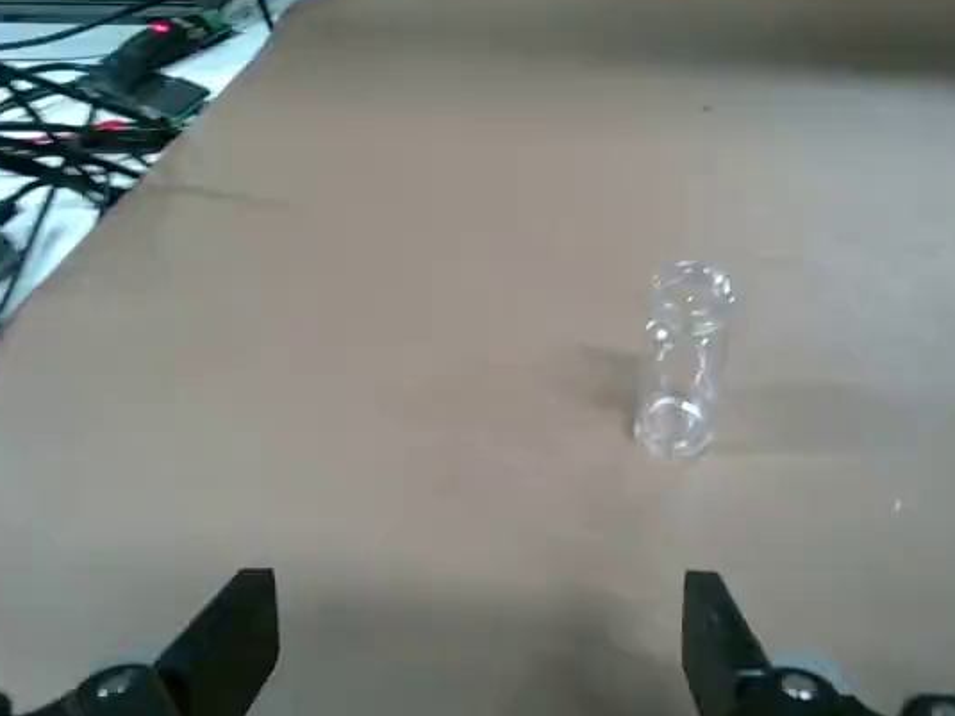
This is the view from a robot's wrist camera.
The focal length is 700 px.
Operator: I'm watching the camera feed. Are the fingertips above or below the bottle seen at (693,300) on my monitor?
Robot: below
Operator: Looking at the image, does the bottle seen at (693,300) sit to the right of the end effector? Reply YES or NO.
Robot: YES
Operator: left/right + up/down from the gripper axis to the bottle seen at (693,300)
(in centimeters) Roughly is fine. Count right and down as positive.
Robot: (7, -6)
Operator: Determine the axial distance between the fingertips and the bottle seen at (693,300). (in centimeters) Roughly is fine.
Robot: 9
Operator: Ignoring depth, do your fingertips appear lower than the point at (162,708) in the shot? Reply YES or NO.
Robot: NO
